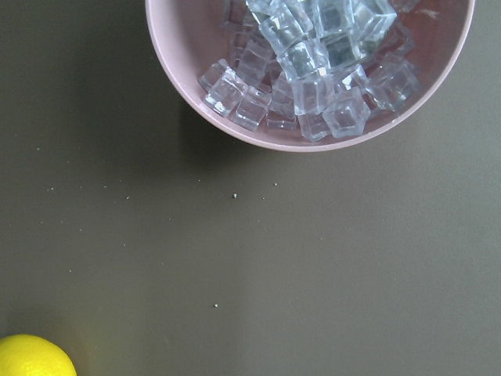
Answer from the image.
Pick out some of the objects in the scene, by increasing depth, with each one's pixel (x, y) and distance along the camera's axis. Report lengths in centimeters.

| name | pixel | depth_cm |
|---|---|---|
| clear plastic ice cube | [373, 19] | 22.3 |
| clear plastic ice cube | [330, 17] | 22.6 |
| clear plastic ice cube | [347, 114] | 22.8 |
| clear plastic ice cube | [395, 80] | 23.1 |
| clear plastic ice cube | [288, 25] | 23.2 |
| clear plastic ice cube | [305, 58] | 23.6 |
| clear plastic ice cube | [342, 49] | 23.8 |
| clear plastic ice cube | [311, 95] | 24.3 |
| clear plastic ice cube | [223, 97] | 25.2 |
| clear plastic ice cube | [313, 128] | 25.6 |
| clear plastic ice cube | [252, 109] | 26.1 |
| clear plastic ice cube | [282, 103] | 26.2 |
| clear plastic ice cube | [216, 70] | 26.5 |
| clear plastic ice cube | [253, 63] | 26.7 |
| pink bowl | [186, 36] | 26.9 |
| clear plastic ice cube | [274, 120] | 27.4 |
| yellow lemon | [20, 355] | 30.4 |

